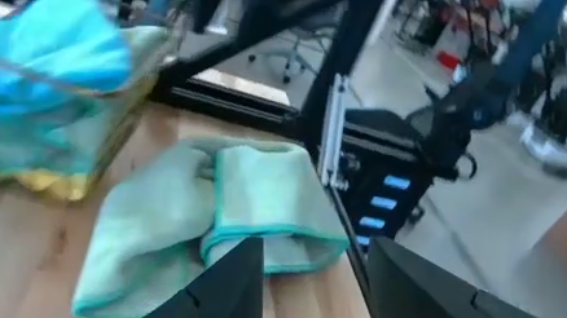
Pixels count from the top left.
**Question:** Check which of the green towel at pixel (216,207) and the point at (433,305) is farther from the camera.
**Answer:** The green towel at pixel (216,207).

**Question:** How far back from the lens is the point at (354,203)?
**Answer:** 68.1 cm.

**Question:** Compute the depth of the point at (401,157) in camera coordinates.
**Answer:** 66.0 cm.

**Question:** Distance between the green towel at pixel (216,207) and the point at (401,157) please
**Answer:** 40.2 cm.

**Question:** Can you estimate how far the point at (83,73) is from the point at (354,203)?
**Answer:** 48.1 cm.

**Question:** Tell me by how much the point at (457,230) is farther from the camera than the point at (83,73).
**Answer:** 218.3 cm.

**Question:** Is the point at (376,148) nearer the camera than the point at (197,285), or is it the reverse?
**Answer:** The point at (197,285).

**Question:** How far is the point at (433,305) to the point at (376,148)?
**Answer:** 59.5 cm.

